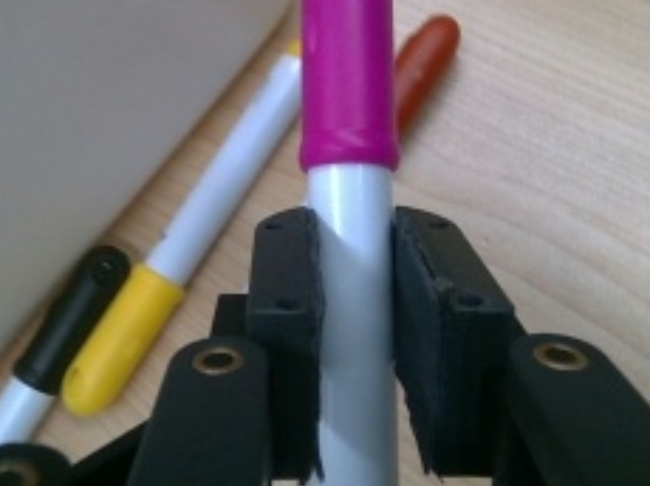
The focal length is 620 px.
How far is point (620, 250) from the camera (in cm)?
17.3
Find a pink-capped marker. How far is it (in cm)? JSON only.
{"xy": [346, 145], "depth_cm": 9.8}
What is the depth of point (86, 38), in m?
0.14
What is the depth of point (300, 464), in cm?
7.8
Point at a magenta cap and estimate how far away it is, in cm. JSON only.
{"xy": [346, 60], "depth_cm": 10.1}
